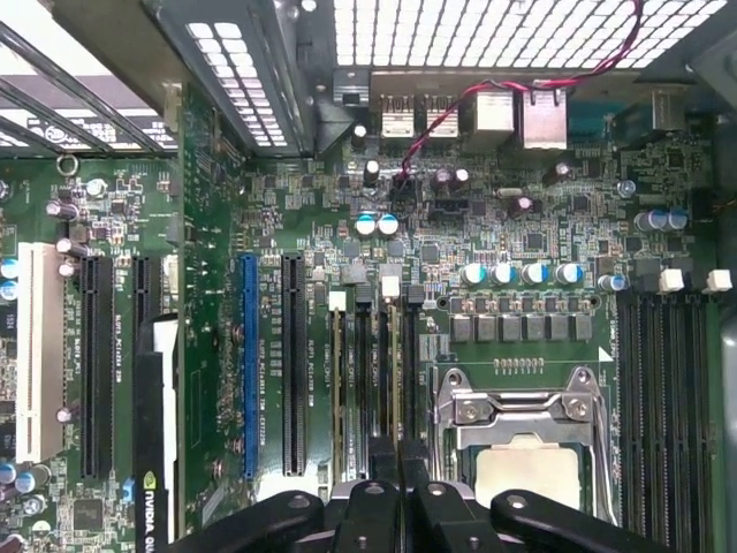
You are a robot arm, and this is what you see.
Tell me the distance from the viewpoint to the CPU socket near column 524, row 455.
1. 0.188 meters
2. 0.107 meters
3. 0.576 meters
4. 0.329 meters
1
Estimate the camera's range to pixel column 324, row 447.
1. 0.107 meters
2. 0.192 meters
2
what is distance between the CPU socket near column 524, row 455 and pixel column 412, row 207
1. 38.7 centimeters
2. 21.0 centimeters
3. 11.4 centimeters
3
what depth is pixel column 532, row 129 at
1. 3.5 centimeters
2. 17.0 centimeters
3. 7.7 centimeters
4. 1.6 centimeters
2
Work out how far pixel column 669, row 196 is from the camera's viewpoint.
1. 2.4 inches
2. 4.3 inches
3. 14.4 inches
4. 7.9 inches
4
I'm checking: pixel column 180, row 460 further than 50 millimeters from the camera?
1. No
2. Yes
2
